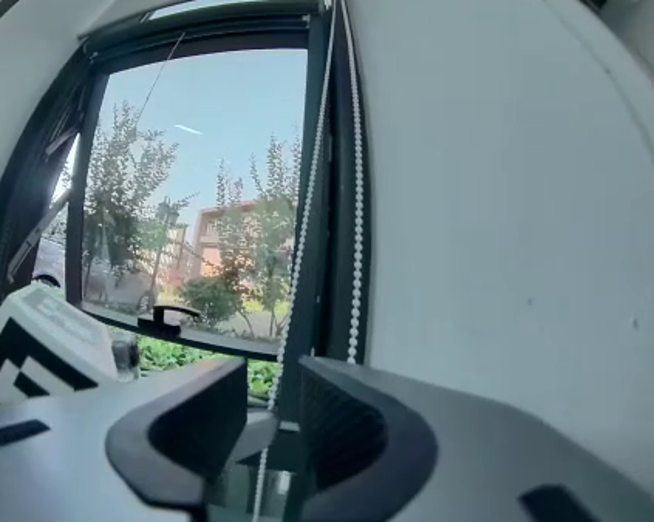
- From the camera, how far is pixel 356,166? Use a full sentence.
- Looking through the camera, pixel 356,166 is about 0.275 meters away.
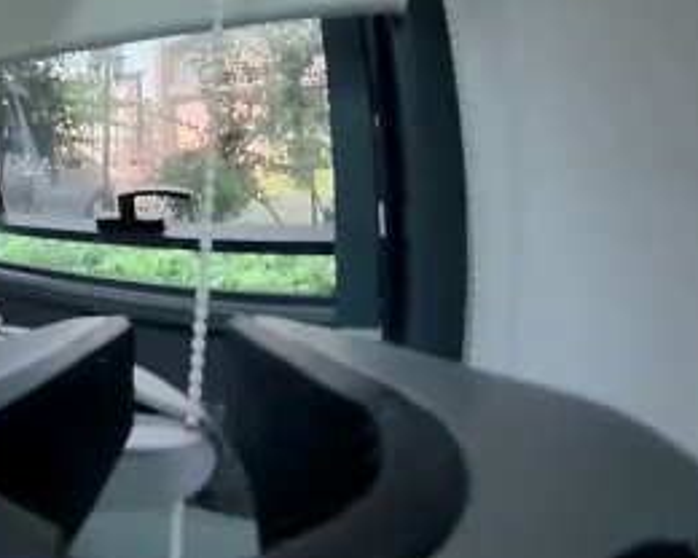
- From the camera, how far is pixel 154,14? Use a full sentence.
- Looking through the camera, pixel 154,14 is about 0.200 meters away.
